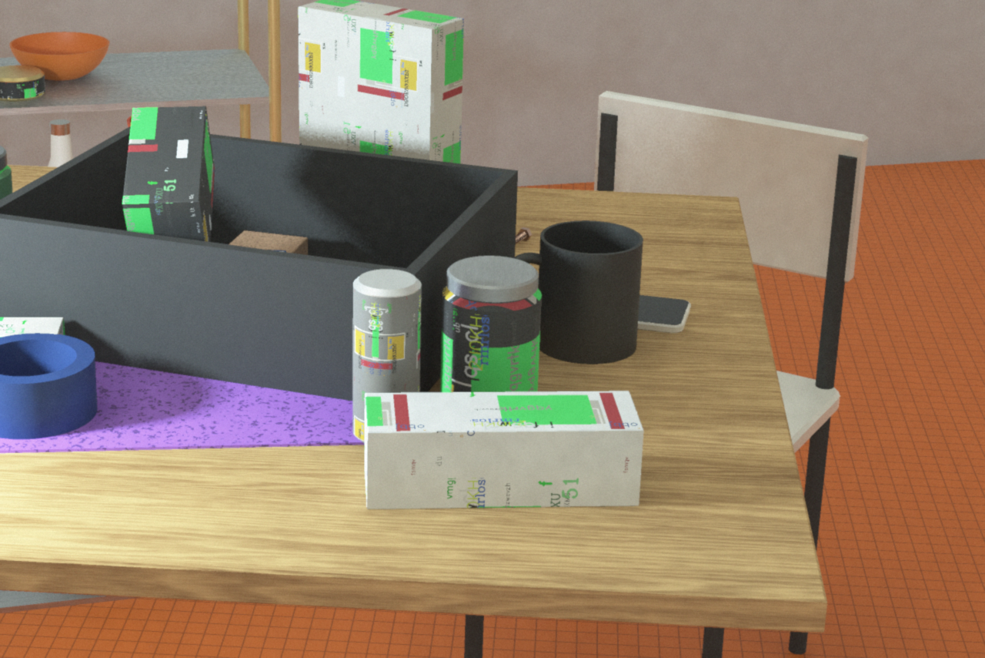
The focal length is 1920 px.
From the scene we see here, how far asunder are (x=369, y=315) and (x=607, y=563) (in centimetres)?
27.5

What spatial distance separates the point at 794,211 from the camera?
281.9 cm

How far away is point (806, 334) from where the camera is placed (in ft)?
14.136

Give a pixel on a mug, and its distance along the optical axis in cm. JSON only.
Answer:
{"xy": [589, 290], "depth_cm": 166.9}

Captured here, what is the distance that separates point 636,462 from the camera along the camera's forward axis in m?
1.431

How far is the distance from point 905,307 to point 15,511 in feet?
10.978

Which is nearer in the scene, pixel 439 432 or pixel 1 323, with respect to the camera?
pixel 439 432

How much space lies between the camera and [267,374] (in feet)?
5.301

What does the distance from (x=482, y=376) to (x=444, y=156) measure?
52.7 cm

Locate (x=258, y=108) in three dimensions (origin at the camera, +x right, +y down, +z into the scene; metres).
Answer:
(-0.607, -0.571, 4.963)

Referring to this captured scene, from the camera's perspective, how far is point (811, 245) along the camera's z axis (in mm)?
2822

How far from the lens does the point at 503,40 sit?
5078 millimetres

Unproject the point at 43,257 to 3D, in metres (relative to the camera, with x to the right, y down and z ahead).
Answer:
(-0.384, -0.061, 1.640)

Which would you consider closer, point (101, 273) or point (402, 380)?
point (402, 380)

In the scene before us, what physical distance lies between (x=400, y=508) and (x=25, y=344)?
0.370m

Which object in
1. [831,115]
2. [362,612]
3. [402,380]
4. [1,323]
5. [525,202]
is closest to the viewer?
[402,380]

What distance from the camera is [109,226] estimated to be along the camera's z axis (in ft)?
6.134

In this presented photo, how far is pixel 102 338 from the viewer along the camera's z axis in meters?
1.651

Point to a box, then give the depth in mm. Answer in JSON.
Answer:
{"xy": [380, 79], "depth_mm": 2007}
